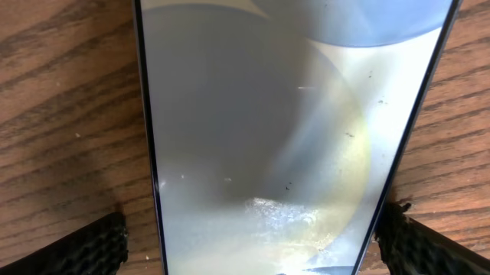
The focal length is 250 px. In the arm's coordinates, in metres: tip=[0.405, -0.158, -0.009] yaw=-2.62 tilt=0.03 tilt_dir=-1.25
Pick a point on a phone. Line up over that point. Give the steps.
Phone: pixel (286, 80)
Where the gripper would land: (243, 225)
Offset right in the image ≈ 0.012 m
Offset up in the image ≈ 0.055 m
Image right, in the arm's axes = (cos(yaw), sin(yaw)) = (cos(-2.62), sin(-2.62)) = (-0.867, -0.498)
Image up, in the arm's axes = (-sin(yaw), cos(yaw)) = (0.498, -0.867)
Move = offset right * image right + offset up * image up = 0.012 * (-0.867, -0.498) + 0.055 * (0.498, -0.867) = (0.017, -0.054) m
Target = tip + move = (0.405, -0.158) + (0.017, -0.054) = (0.422, -0.212) m
Distance to move = sqrt(0.017^2 + (-0.054)^2) = 0.057 m
Already lined up (within 0.02 m)? 0.057 >= 0.02, so no
